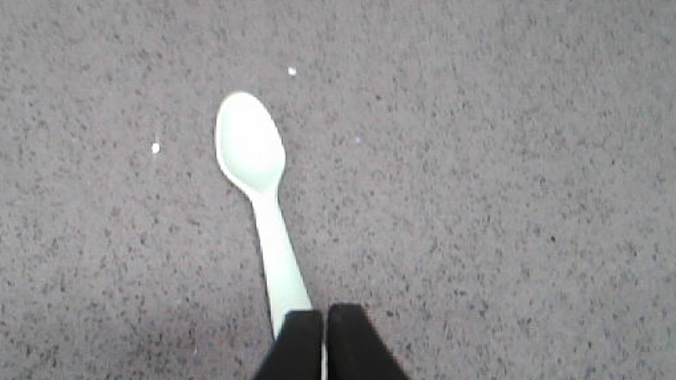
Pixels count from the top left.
How far away from the fingertips is the spoon?
(1) 10.4cm (2) 5.3cm (3) 40.0cm (4) 20.4cm
4
